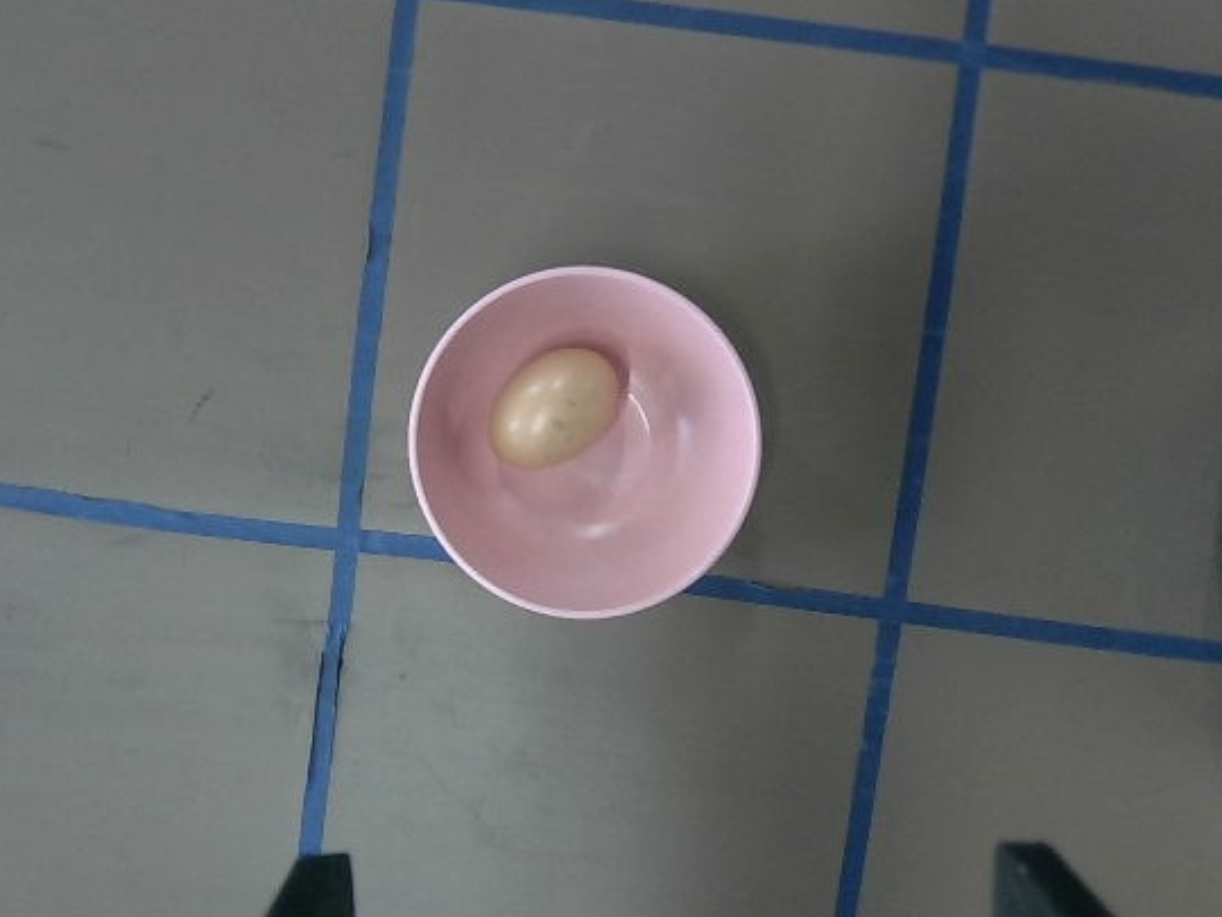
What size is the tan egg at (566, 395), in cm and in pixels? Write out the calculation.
Real size ≈ 5.7 cm
Endpoints: (504, 458), (603, 359)
Apparent size = √((603 - 504)² + (458 - 359)²) = 140 px
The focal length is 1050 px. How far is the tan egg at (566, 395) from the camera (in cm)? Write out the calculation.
Distance from the camera = focal length × real size / apparent size = 1050 × 5.7 / 140 = 42.8 cm
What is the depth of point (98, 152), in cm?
45.1
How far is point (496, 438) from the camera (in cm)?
43.2
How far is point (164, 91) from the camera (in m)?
0.448
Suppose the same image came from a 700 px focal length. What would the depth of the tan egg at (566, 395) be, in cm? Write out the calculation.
Distance from the camera = focal length × real size / apparent size = 700 × 5.7 / 140 = 28.5 cm
